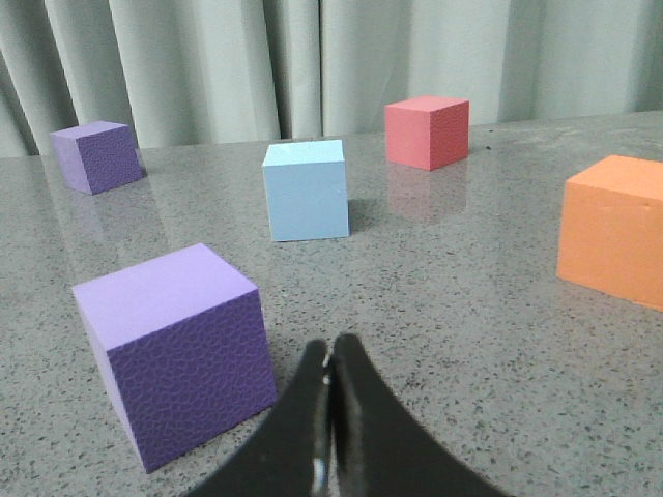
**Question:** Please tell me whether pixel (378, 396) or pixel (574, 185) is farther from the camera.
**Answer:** Pixel (574, 185).

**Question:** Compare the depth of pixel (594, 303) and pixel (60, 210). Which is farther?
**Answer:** Pixel (60, 210).

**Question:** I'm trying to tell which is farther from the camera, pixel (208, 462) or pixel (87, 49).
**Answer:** Pixel (87, 49).

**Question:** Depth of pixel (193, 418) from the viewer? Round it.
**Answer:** 8 inches.

